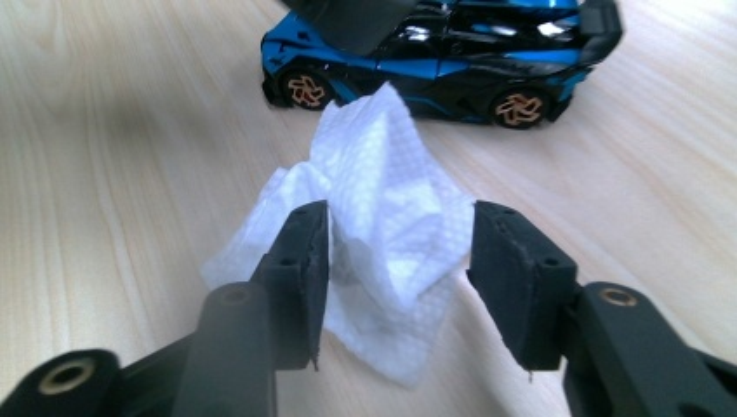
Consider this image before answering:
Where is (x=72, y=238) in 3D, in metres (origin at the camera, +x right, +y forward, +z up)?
(-0.119, 0.150, -0.013)

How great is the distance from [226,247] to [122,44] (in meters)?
0.167

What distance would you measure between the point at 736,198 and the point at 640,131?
0.039 meters

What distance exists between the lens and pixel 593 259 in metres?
0.125

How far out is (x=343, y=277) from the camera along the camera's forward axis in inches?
3.91

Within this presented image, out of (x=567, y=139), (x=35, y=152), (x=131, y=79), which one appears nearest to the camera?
(x=567, y=139)

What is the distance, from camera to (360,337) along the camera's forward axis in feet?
0.320

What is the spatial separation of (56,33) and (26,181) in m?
0.125

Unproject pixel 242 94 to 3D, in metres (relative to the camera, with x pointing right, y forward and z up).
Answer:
(-0.062, 0.187, 0.056)

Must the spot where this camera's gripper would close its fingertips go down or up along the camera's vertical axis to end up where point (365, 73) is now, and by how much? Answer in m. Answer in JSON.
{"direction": "up", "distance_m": 0.061}

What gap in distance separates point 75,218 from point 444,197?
5.92 inches

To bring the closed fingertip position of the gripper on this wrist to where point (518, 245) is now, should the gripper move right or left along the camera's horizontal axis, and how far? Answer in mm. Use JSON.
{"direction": "right", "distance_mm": 21}

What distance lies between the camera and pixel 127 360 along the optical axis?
0.121 metres

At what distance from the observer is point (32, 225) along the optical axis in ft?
0.513

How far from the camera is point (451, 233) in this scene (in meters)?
0.114

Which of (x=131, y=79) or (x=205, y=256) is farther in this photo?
(x=131, y=79)

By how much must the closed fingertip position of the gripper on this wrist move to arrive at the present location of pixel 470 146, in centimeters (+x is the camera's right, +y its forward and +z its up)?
(3.3, 4.3, 3.2)

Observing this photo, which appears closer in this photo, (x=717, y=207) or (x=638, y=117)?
(x=717, y=207)

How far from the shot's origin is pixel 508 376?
10.9cm

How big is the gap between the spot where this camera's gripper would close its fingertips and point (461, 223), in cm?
2.1

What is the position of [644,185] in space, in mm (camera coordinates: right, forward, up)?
(102, 138, 8)

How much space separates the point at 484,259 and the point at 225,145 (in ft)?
0.420

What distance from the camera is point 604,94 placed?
164mm

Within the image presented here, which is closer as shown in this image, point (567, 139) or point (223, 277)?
point (223, 277)

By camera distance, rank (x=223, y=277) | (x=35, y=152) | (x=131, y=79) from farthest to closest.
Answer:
1. (x=131, y=79)
2. (x=35, y=152)
3. (x=223, y=277)

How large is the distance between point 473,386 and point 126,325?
11.6 cm

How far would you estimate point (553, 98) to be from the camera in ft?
0.471
